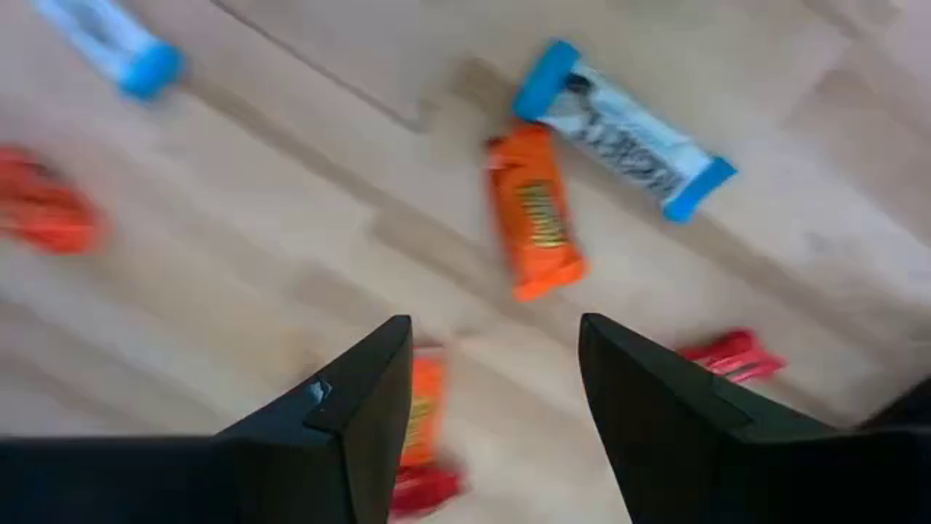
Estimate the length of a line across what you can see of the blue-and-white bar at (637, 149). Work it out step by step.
Actual size ≈ 9.4 cm
Edge pixels: (530, 69), (703, 198)
Apparent size = √((703 − 530)² + (198 − 69)²) = 216 px
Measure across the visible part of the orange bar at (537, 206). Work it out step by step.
Actual size ≈ 3.3 cm
Edge pixels: (495, 218), (567, 199)
Apparent size = √((567 − 495)² + (218 − 199)²) = 74 px
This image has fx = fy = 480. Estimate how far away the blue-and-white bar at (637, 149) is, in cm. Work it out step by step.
Depth = focal length × actual size / apparent size = 480 × 9.4 / 216 = 20.9 cm
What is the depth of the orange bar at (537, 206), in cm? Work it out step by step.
Depth = focal length × actual size / apparent size = 480 × 3.3 / 74 = 21.4 cm
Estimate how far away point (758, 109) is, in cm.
19.8
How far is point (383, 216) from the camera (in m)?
0.238
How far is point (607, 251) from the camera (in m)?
0.231
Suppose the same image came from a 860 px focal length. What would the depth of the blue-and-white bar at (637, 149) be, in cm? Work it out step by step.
Depth = focal length × actual size / apparent size = 860 × 9.4 / 216 = 37.4 cm
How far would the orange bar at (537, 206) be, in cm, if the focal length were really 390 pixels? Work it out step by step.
Depth = focal length × actual size / apparent size = 390 × 3.3 / 74 = 17.4 cm
